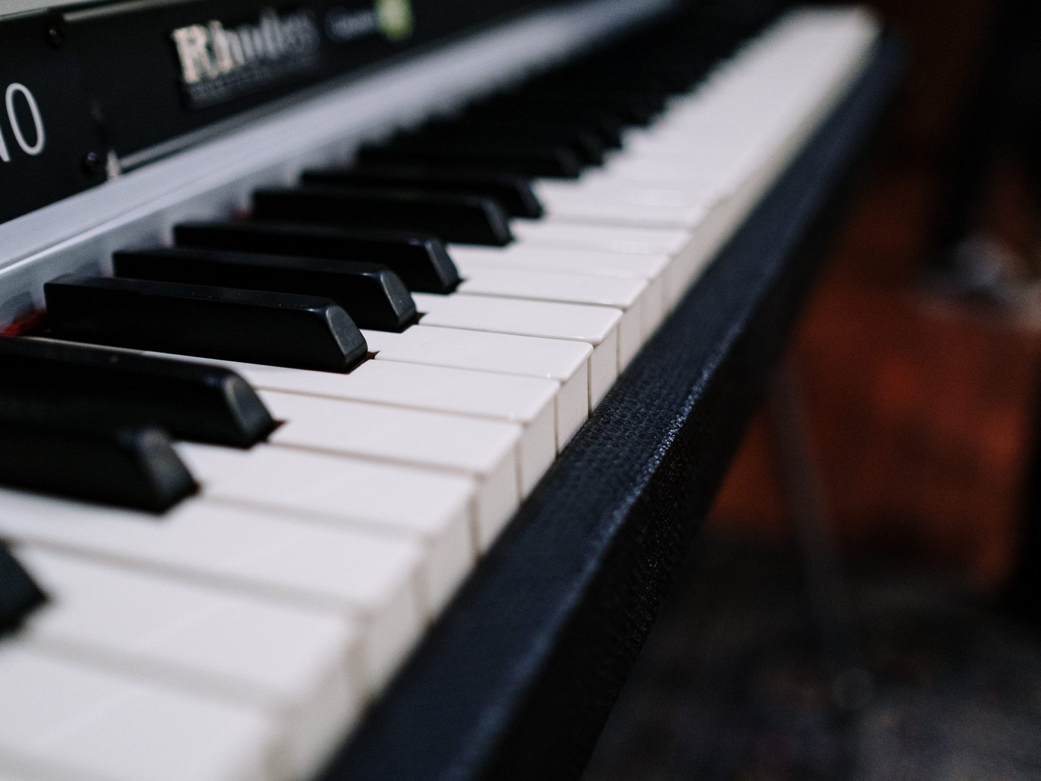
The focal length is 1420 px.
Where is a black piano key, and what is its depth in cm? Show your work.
Pixel: (203, 321)
Opposite edges: (47, 302), (362, 340)
Apparent size = √((362 - 47)² + (340 - 302)²) = 317 px
Real size ≈ 8.8 cm
Distance from the camera = focal length · real size / apparent size = 1420 · 8.8 / 317 = 39.4 cm
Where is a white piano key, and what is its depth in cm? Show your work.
Pixel: (435, 398)
Opposite edges: (223, 364), (554, 420)
Apparent size = √((554 - 223)² + (420 - 364)²) = 336 px
Real size ≈ 8.6 cm
Distance from the camera = focal length · real size / apparent size = 1420 · 8.6 / 336 = 36.3 cm
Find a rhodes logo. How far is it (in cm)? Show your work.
Pixel: (246, 55)
Opposite edges: (181, 71), (321, 36)
Apparent size = √((321 - 181)² + (71 - 36)²) = 144 px
Real size ≈ 5.0 cm
Distance from the camera = focal length · real size / apparent size = 1420 · 5.0 / 144 = 49.3 cm
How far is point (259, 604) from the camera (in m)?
0.294
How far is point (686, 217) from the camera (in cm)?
48.9
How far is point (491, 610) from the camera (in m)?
0.321
